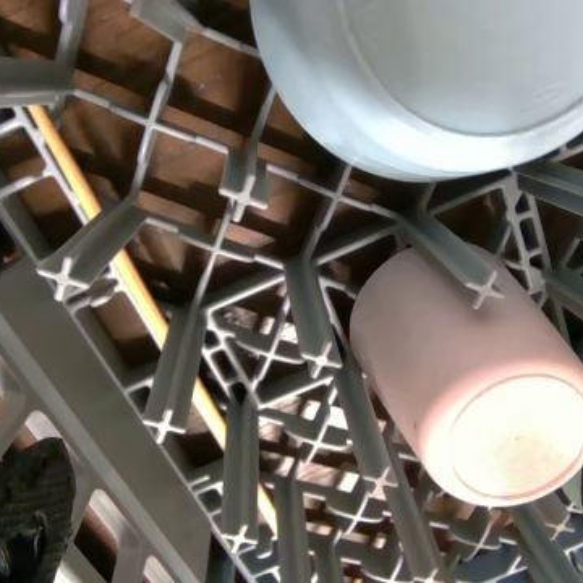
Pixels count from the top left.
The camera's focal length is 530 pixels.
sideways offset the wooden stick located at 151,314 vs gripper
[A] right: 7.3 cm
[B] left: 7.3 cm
B
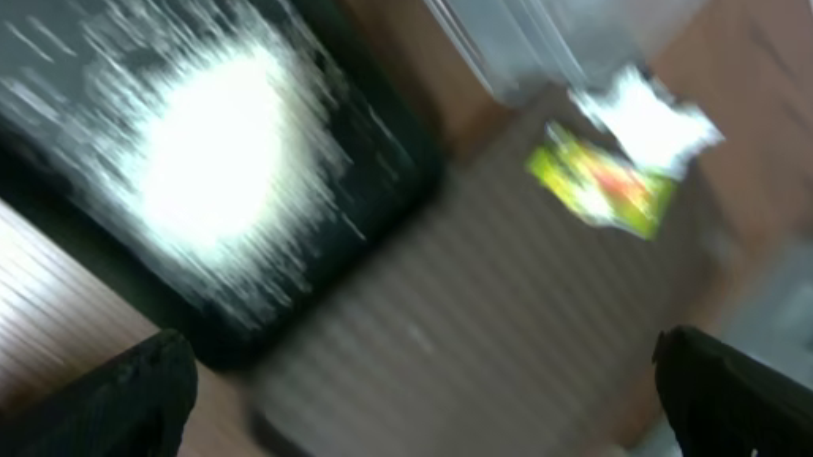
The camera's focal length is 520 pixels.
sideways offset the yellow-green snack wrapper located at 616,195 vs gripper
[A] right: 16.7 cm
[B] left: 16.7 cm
A
